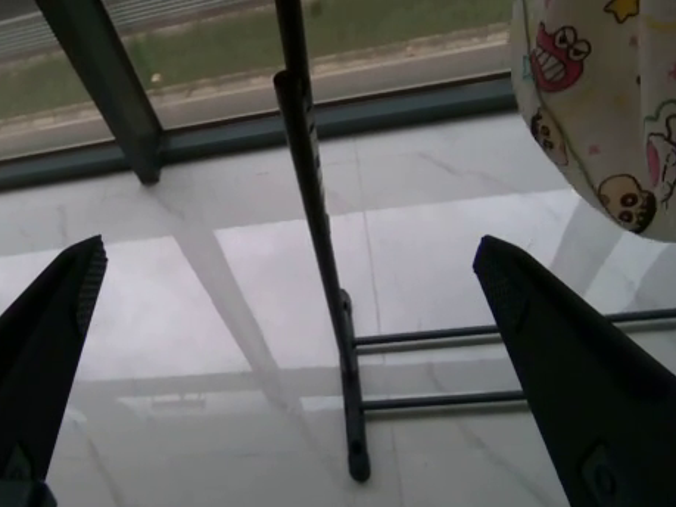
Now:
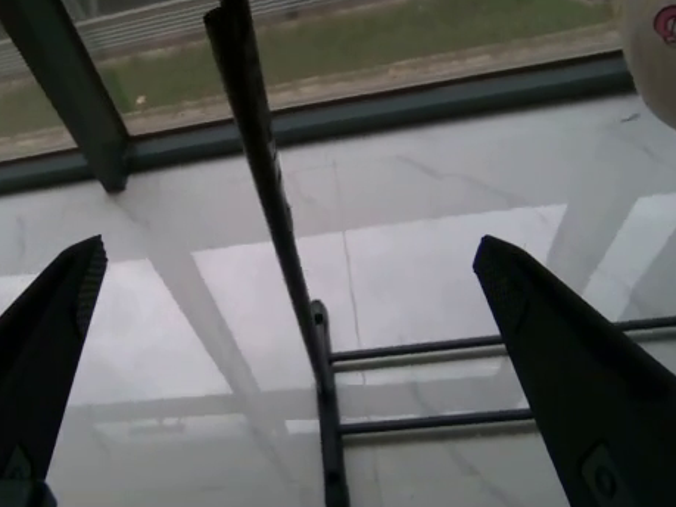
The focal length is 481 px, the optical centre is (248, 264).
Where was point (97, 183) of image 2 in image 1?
[133, 174]
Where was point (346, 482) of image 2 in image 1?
[368, 452]
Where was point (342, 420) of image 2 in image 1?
[364, 398]
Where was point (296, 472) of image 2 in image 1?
[323, 443]
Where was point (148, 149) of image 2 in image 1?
[181, 143]
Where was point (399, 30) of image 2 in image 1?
[423, 32]
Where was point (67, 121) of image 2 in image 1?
[105, 115]
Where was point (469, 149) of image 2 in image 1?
[486, 147]
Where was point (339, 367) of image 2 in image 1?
[362, 350]
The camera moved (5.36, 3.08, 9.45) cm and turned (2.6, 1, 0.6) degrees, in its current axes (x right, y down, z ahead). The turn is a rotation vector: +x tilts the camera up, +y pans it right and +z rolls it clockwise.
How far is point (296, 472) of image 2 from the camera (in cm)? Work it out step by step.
Match in image 1: (323, 443)
Lens distortion: small
Corrected for the turn = (323, 443) rotated by (-2.6, -1, -0.6) degrees = (318, 467)
Parallax in x = 318 − 296 = 22 px
Pixels from centre = 318 − 248 = 70 px
Depth = (focal length × move right − pixels from centre × move ahead) ÷ parallax = (481 × 5.36 − 70 × 9.45) ÷ 22 = (2578.16 − 661.5) ÷ 22 = 1916.66 ÷ 22 = 87.1 cm
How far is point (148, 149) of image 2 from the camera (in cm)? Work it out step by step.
Match in image 1: (181, 143)
Lens distortion: small
Corrected for the turn = (181, 143) rotated by (-2.6, -1, -0.6) degrees = (172, 166)
Parallax in x = 172 − 148 = 24 px
Pixels from centre = 172 − 248 = -76 px
Depth = (focal length × move right − pixels from centre × move ahead) ÷ parallax = (481 × 5.36 − (-76) × 9.45) ÷ 24 = (2578.16 − (-718.2)) ÷ 24 = 3296.36 ÷ 24 = 137.3 cm
